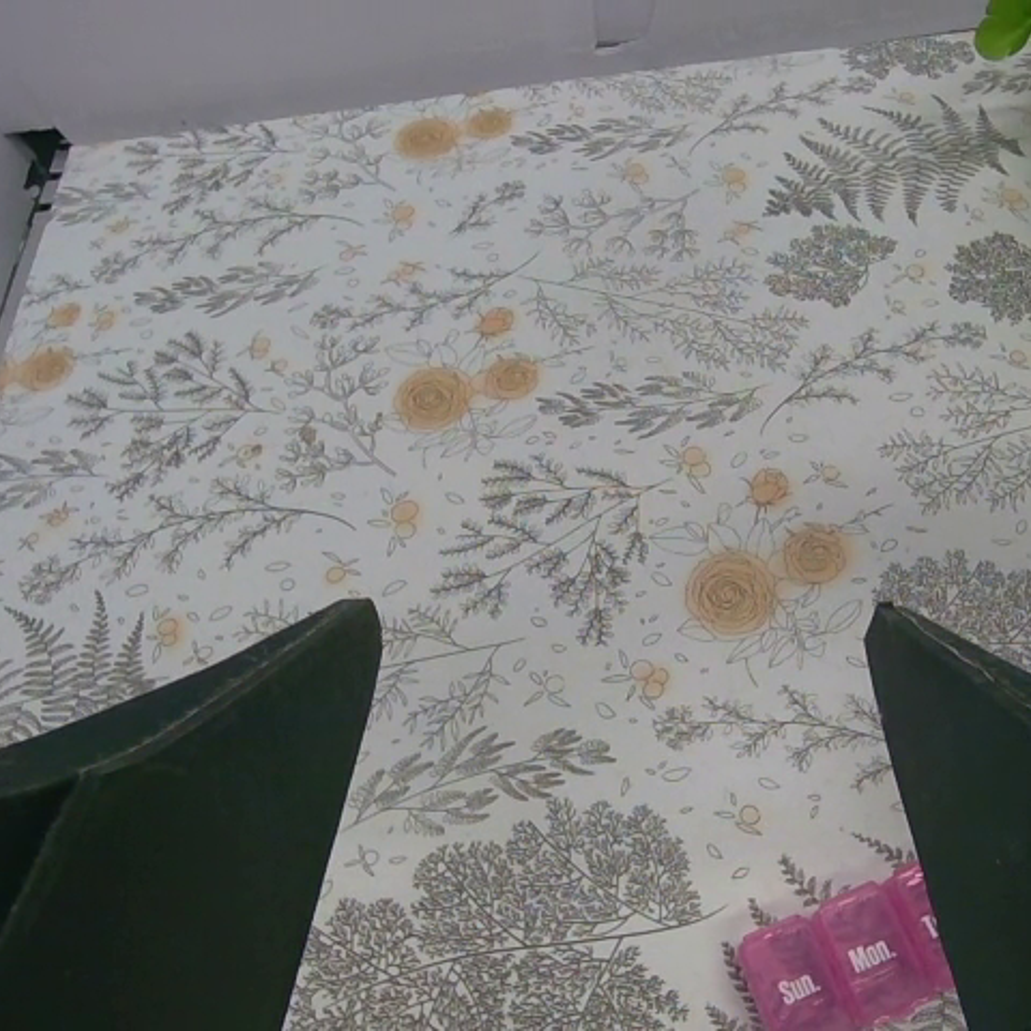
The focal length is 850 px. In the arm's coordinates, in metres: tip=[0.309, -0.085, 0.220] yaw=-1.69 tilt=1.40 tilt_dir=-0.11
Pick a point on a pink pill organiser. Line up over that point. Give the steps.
Pink pill organiser: at (847, 967)
Spot straight below the gripper: (650, 832)
Gap right in the image ≈ 0.065 m
Gap up in the image ≈ -0.047 m
Image right, in the arm's axes = (cos(yaw), sin(yaw)) = (cos(-1.69), sin(-1.69)) = (-0.119, -0.993)
Image up, in the arm's axes = (-sin(yaw), cos(yaw)) = (0.993, -0.119)
Move = gap right × image right + gap up × image up = 0.065 × (-0.119, -0.993) + (-0.047) × (0.993, -0.119) = (-0.054, -0.059) m
New position = tip + move = (0.309, -0.085) + (-0.054, -0.059) = (0.255, -0.144) m
Length of the move = √((-0.054)² + (-0.059)²) = 0.080 m
Lined up before the move (within 0.02 m)? 0.080 ≥ 0.02, so no
